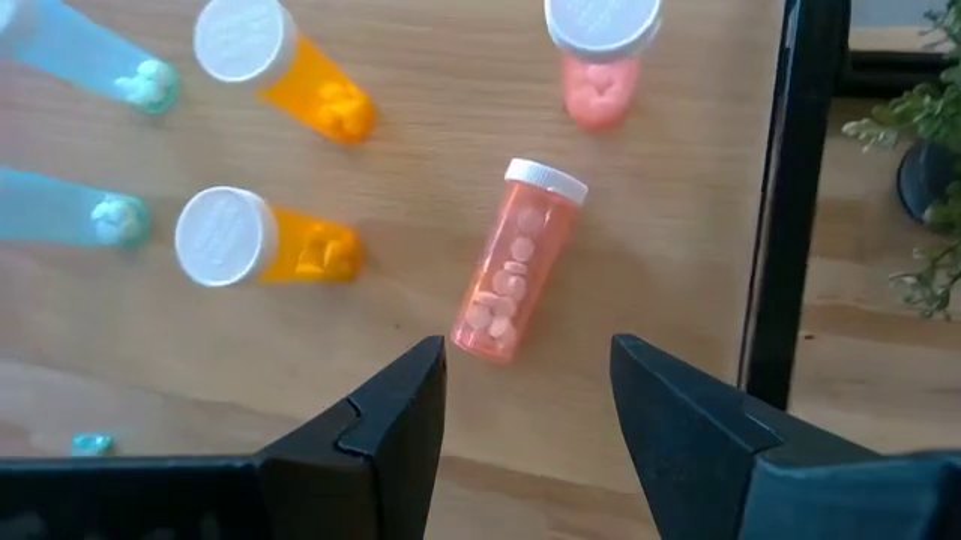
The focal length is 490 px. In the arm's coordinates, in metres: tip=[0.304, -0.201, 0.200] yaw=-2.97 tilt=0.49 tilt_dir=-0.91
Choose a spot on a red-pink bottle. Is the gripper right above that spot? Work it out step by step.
Red-pink bottle: pixel (515, 263)
Spot straight below the gripper: (564, 335)
Error right in the image: about -0.015 m
Error up in the image: about 0.025 m
Image right, in the arm's axes = (cos(yaw), sin(yaw)) = (cos(-2.97), sin(-2.97)) = (-0.985, -0.171)
Image up, in the arm's axes = (-sin(yaw), cos(yaw)) = (0.171, -0.985)
Move = error right * image right + error up * image up = -0.015 * (-0.985, -0.171) + 0.025 * (0.171, -0.985) = (0.019, -0.022) m
Goal = tip + move = (0.304, -0.201) + (0.019, -0.022) = (0.323, -0.223) m
Distance to move = sqrt(0.019^2 + (-0.022)^2) = 0.029 m
Lined up (within 0.02 m)? 0.029 >= 0.02, so no
